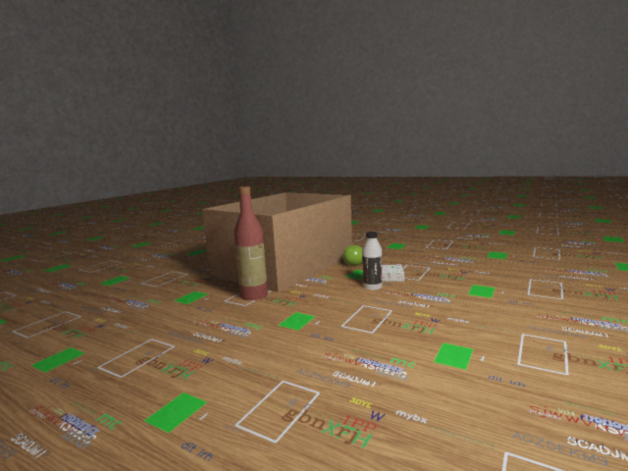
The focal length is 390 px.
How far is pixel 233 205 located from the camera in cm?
131.8

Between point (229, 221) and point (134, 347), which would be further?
point (229, 221)

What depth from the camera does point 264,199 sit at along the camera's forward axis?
1.436 meters

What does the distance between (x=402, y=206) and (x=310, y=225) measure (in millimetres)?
1309

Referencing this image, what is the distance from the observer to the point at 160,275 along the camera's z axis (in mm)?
1306

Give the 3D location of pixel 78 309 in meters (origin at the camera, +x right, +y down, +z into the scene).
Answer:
(-0.637, 0.200, 1.053)

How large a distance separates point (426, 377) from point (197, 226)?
1.669 m

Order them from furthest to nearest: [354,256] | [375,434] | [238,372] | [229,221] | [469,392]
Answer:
1. [354,256]
2. [229,221]
3. [238,372]
4. [469,392]
5. [375,434]

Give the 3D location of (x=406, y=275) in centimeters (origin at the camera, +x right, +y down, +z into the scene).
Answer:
(28.1, 12.1, 118.3)

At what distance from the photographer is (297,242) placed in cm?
114.7

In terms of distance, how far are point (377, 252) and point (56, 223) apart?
2.242 m

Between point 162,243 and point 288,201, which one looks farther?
point 162,243

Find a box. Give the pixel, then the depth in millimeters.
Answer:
(392, 273), 1131 millimeters

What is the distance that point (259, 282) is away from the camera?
1048mm

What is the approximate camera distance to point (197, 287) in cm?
117.7

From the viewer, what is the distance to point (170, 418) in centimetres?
60.7

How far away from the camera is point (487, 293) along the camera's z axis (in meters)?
1.014

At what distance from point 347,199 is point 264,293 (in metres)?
0.470

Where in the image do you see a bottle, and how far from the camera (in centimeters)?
(372, 262), 106.4 centimeters
